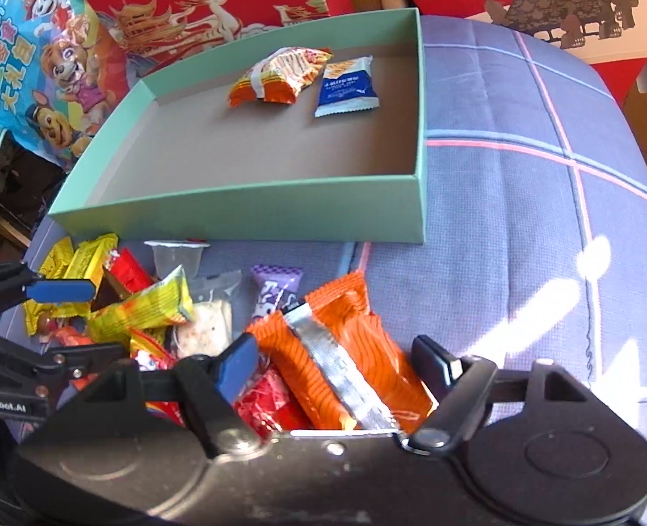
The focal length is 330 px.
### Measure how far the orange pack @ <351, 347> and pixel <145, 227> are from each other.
20.6 cm

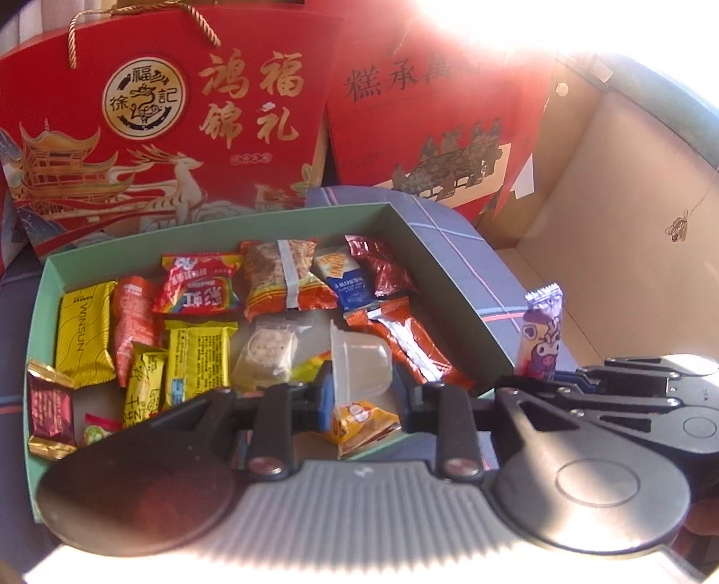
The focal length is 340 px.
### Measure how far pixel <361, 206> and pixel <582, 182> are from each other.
112.4 cm

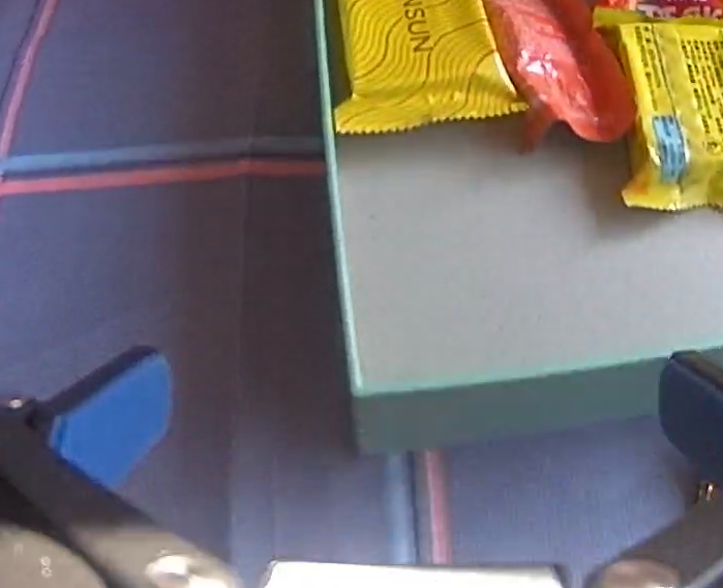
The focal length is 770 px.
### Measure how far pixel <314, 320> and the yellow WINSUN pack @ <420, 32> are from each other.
11.9 cm

